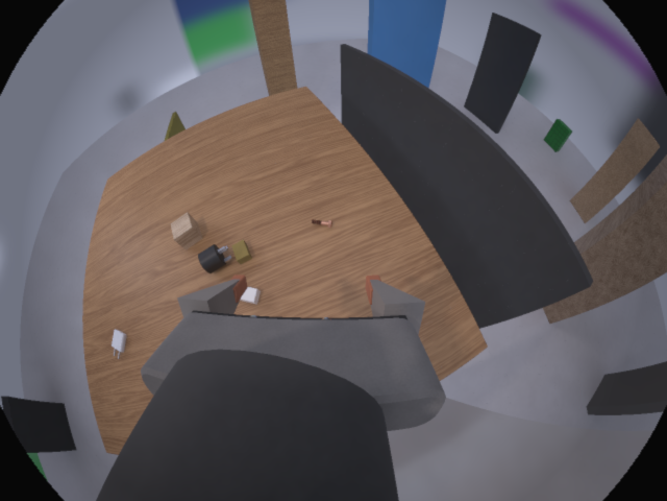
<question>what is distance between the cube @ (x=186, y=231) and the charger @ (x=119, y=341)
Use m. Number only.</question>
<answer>0.289</answer>
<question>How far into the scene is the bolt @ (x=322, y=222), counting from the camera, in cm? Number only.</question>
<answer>40.2</answer>
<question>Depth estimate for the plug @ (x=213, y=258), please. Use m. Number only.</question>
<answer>0.346</answer>
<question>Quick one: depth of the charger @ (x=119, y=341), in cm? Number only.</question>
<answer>29.7</answer>
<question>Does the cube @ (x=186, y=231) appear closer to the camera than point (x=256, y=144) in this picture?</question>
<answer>yep</answer>
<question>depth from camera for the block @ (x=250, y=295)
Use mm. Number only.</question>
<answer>340</answer>
